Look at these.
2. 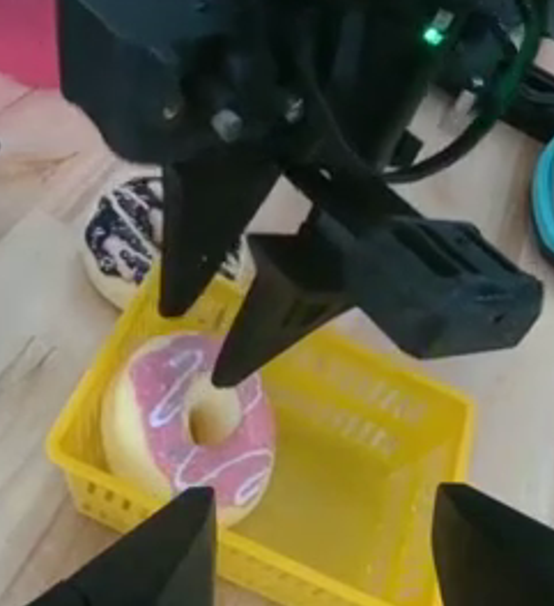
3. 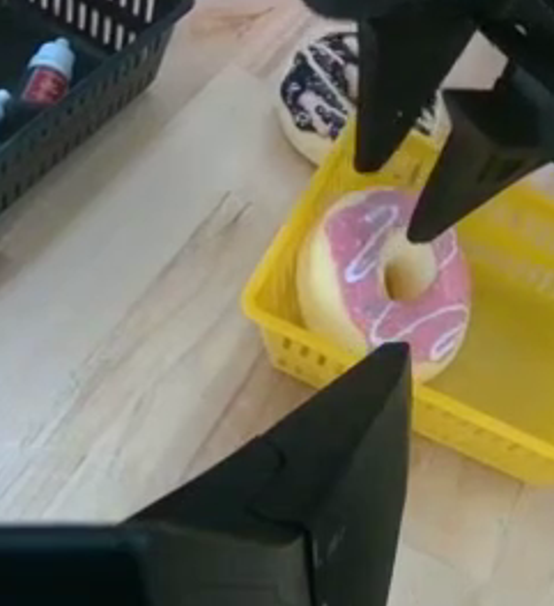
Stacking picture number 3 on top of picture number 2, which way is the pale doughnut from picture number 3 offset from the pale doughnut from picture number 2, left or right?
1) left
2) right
2
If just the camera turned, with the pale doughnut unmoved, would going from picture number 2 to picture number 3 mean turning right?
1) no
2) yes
1
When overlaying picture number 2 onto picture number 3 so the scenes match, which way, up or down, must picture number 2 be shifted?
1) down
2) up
2
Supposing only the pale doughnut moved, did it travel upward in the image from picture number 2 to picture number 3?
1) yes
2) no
1
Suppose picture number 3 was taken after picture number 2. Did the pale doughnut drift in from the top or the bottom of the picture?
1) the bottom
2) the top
1
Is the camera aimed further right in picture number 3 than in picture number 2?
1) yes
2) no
2
